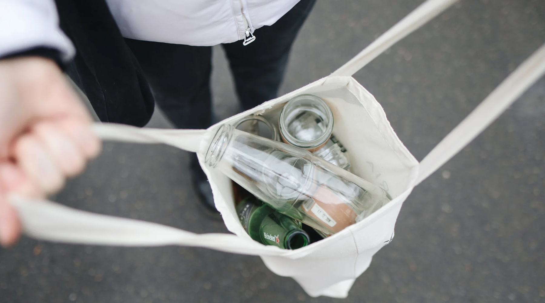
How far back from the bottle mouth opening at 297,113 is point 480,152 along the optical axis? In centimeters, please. 47
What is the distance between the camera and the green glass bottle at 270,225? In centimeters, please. 55
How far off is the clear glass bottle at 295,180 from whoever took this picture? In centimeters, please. 48
